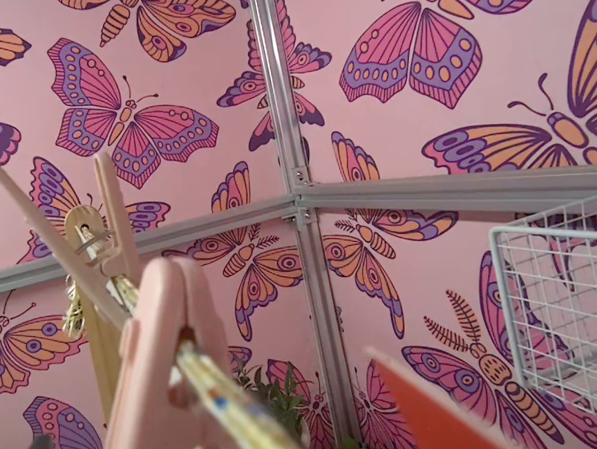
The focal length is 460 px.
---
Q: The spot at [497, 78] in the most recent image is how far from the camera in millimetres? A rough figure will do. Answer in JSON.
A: {"result_mm": 494}
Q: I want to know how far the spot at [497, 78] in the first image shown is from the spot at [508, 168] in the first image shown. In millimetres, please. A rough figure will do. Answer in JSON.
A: {"result_mm": 80}
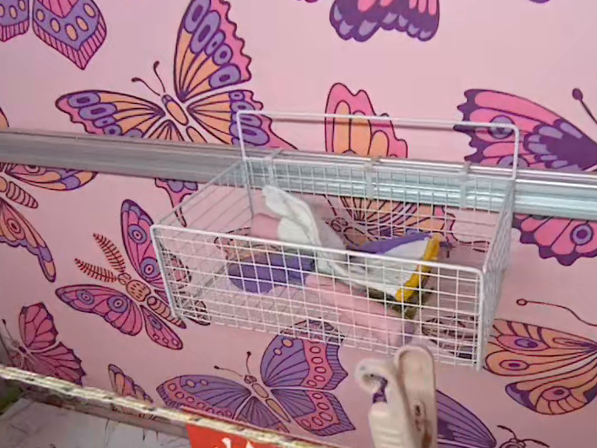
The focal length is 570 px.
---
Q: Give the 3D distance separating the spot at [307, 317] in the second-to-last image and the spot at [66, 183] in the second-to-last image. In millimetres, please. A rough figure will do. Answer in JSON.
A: {"result_mm": 464}
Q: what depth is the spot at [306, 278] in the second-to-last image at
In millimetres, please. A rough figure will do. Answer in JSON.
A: {"result_mm": 849}
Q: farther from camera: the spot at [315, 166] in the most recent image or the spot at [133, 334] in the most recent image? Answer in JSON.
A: {"result": "spot at [133, 334] in the most recent image"}
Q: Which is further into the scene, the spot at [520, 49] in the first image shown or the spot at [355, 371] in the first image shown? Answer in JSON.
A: {"result": "spot at [355, 371] in the first image shown"}
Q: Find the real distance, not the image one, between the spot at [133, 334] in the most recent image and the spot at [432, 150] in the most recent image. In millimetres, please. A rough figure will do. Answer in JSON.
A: {"result_mm": 508}
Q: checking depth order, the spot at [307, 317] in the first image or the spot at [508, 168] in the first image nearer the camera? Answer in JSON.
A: {"result": "spot at [508, 168] in the first image"}
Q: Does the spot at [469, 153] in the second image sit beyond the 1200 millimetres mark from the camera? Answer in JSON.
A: {"result": false}
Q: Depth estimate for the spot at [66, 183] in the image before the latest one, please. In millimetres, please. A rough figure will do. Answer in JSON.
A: {"result_mm": 655}
